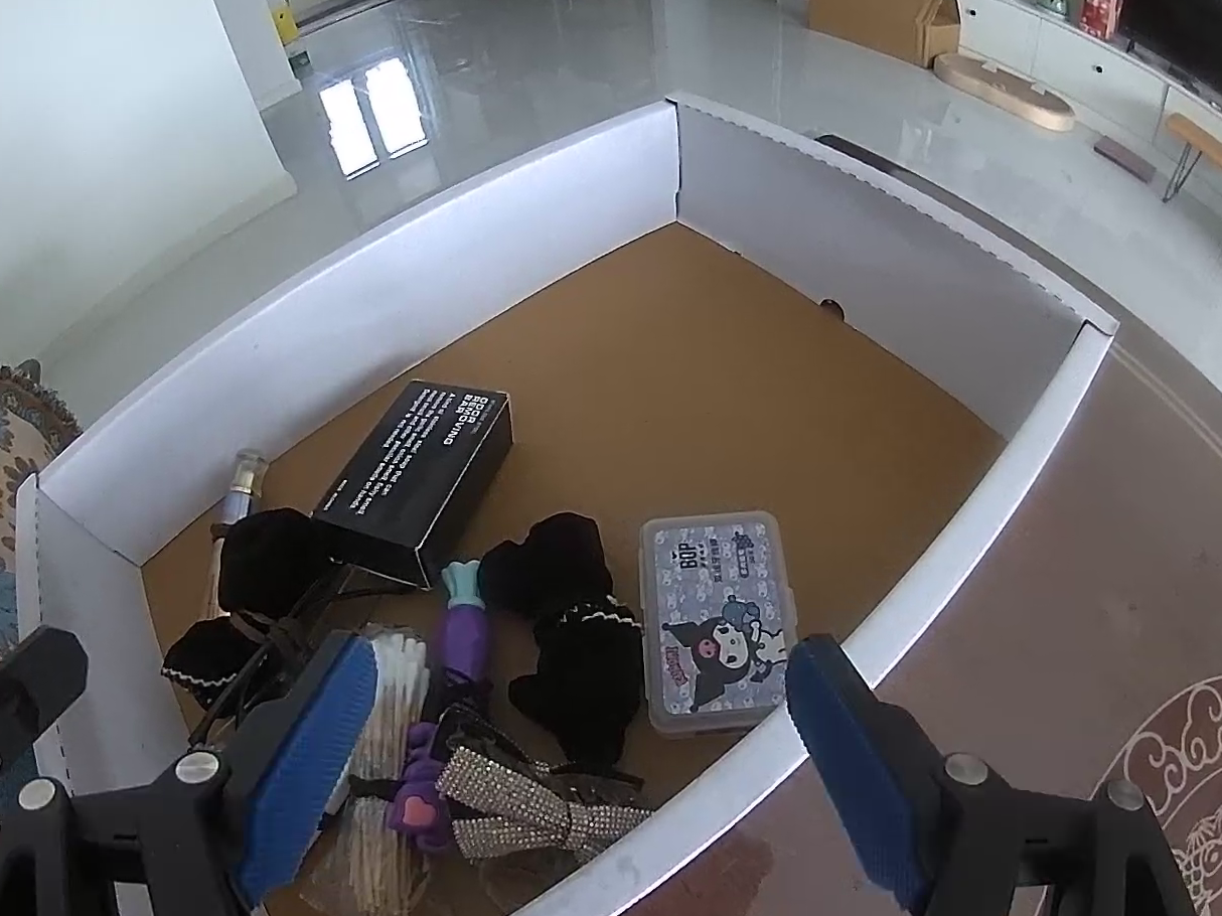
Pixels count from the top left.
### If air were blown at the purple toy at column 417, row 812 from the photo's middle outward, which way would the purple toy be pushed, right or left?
left

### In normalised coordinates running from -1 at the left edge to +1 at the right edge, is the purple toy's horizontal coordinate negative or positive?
negative

